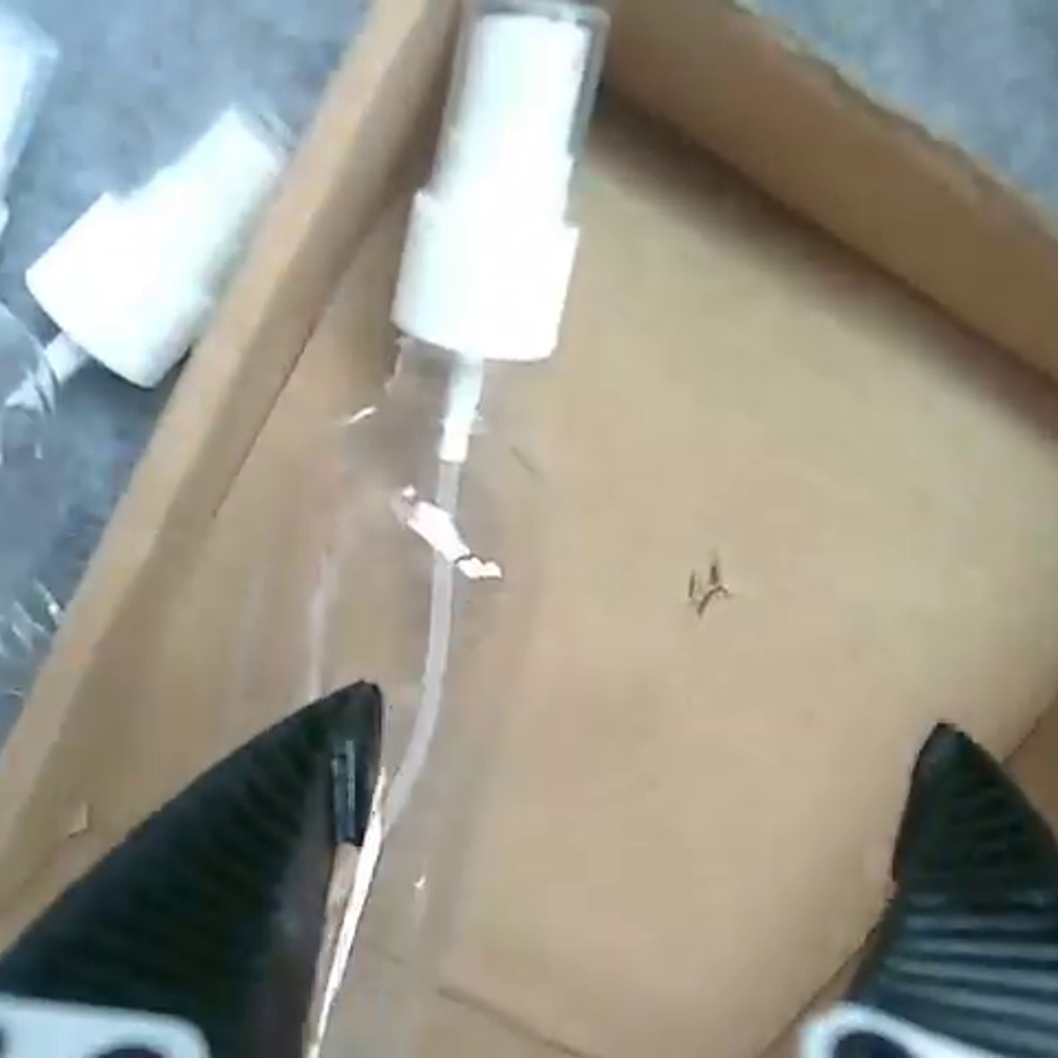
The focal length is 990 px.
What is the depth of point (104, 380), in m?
0.159
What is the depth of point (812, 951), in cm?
18.9
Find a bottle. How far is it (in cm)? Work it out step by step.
Pixel: (415, 549)
Edge pixels: (300, 492), (542, 554)
Size in the image = √((542 - 300)² + (554 - 492)²) = 250 px
Actual size ≈ 4.2 cm
Distance = focal length × actual size / size in the image = 990 × 4.2 / 250 = 16.6 cm
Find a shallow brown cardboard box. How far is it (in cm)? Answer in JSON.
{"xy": [924, 523], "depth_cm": 16.8}
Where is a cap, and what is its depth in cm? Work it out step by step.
Pixel: (126, 281)
Edge pixels: (74, 343), (280, 138)
Size in the image = √((280 - 74)² + (343 - 138)²) = 291 px
Actual size ≈ 4.3 cm
Distance = focal length × actual size / size in the image = 990 × 4.3 / 291 = 14.6 cm
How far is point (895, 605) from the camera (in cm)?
17.1
